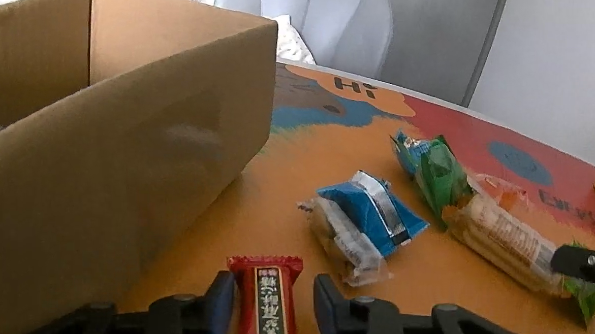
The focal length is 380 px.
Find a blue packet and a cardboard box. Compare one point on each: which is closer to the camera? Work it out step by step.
Blue packet: pixel (364, 198), depth ≈ 20.2 cm
Cardboard box: pixel (132, 104), depth ≈ 10.4 cm
Depths: 10.4 < 20.2
Closer: cardboard box
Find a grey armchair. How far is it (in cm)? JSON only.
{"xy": [336, 1], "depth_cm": 92.4}
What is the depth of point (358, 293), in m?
0.186
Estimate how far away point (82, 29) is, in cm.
23.7
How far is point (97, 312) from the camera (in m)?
0.092
